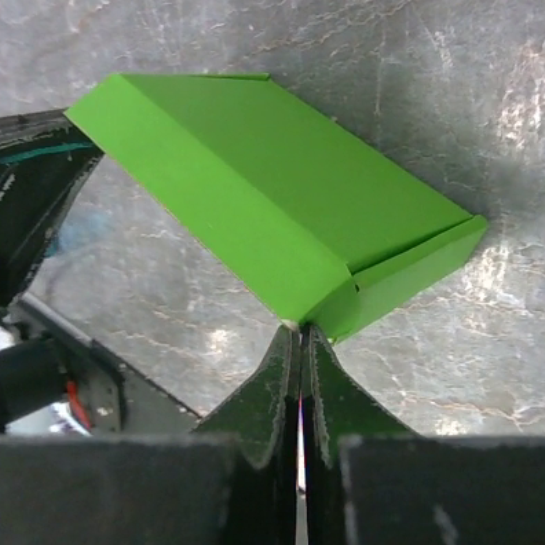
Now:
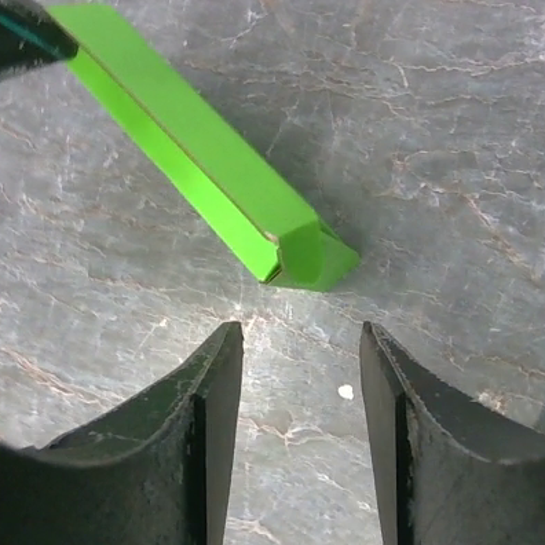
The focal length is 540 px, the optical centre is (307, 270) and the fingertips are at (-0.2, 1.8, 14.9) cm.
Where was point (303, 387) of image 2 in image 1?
[514, 363]
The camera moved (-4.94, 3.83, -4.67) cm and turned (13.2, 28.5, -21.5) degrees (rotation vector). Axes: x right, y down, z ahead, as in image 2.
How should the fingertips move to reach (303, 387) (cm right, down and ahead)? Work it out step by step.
In image 1: (514, 363)
Lens distortion: small
Without the rotation = (514, 363) rotated by (-13.2, -28.5, 21.5) degrees = (171, 514)
Parallax in x = 171 − 303 = -132 px
Pixels from centre = 171 − 307 = -136 px
Depth = (focal length × move right − pixels from centre × move ahead) / parallax = (540 × (-4.94) − (-136) × (-4.67)) / (-132) = (-2667.6 − 635.12) / (-132) = -3302.72 / (-132) = 25.0 cm
Right of the camera = (x − centre x) × depth / focal length = (303 − 307) × 25.0 / 540 = -0.2 cm
Down from the camera = (y − centre y) × depth / focal length = (387 − 270) × 25.0 / 540 = 5.4 cm
Offset = (right, down, depth) − fingertips = (-0.2, 5.4, 25.0) − (-0.2, 1.8, 14.9) = (0.0, 3.6, 10.1) cm
Between the fingers? no
